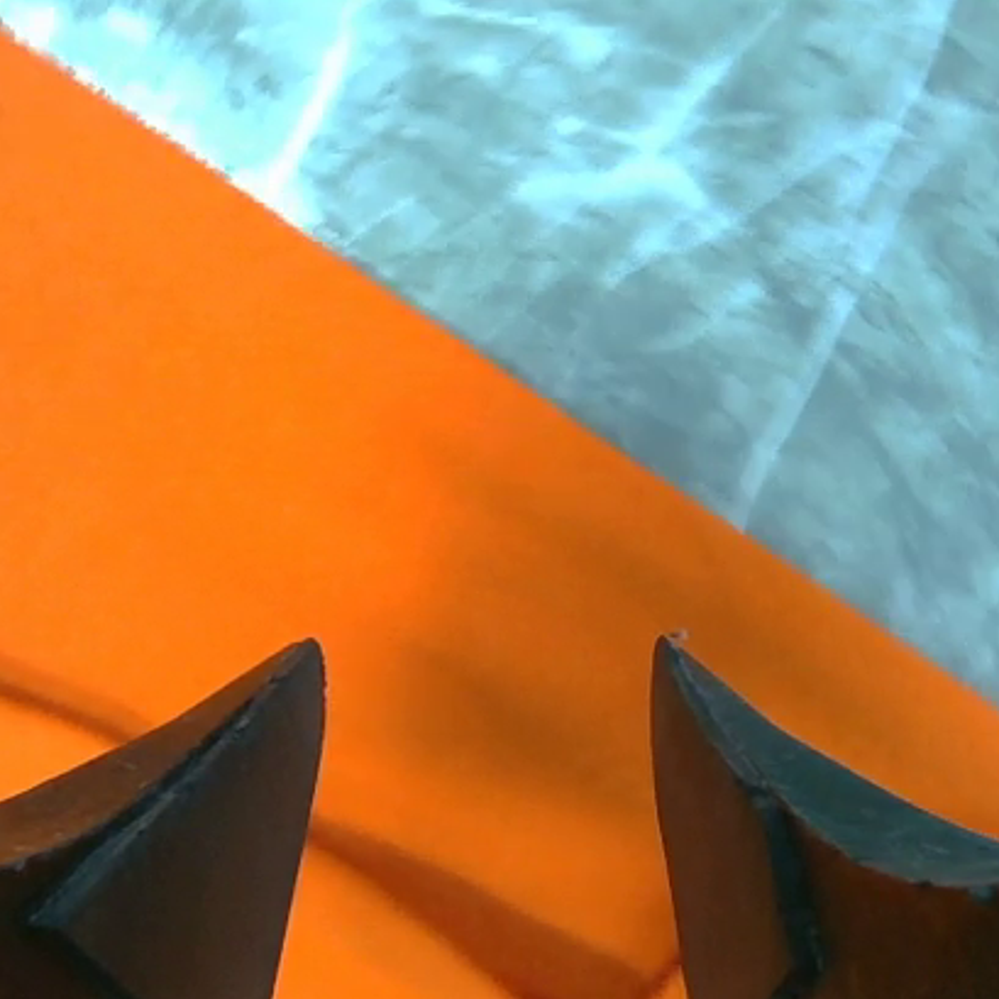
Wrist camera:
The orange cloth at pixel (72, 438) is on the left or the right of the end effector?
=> Left
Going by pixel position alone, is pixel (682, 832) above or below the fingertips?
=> Below
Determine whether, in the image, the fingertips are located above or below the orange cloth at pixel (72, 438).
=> Below
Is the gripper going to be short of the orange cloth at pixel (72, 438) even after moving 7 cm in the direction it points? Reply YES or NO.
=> NO
